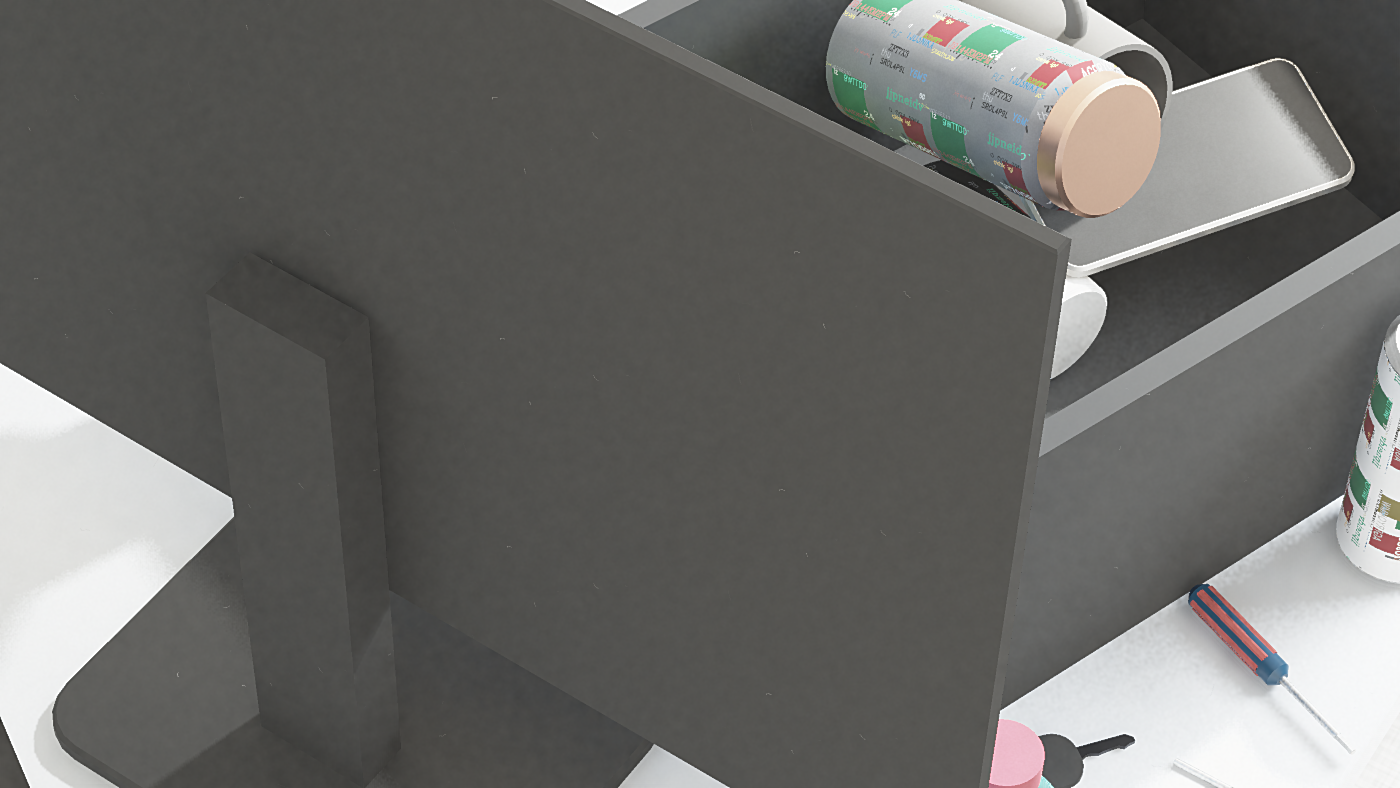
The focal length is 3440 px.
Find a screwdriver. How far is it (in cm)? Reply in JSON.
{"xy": [1252, 649], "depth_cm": 148.3}
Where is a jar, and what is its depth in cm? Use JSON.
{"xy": [996, 101], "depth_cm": 145.4}
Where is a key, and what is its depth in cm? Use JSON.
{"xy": [1072, 757], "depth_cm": 145.5}
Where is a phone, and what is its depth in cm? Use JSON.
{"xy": [1216, 167], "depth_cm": 158.1}
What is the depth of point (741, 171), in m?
1.058
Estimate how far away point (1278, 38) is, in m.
1.668
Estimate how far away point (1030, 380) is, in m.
1.041
